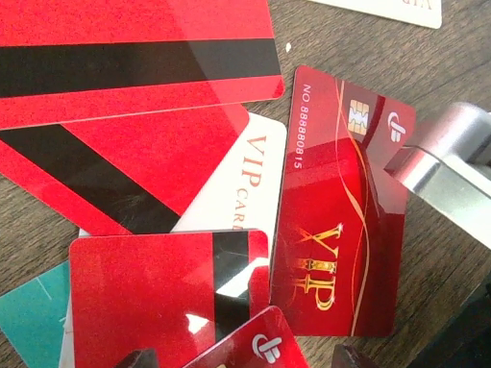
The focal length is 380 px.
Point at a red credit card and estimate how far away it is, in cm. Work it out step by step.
Pixel: (342, 208)
Opposite edges: (329, 335), (355, 84)
Size in pixels = √((355 - 329)² + (335 - 84)²) = 252 px
Real size ≈ 8.5 cm
Depth = focal length × real size / size in pixels = 380 × 8.5 / 252 = 12.8 cm
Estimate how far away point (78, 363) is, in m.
0.091
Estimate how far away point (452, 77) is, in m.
0.150
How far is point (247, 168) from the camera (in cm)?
11.0
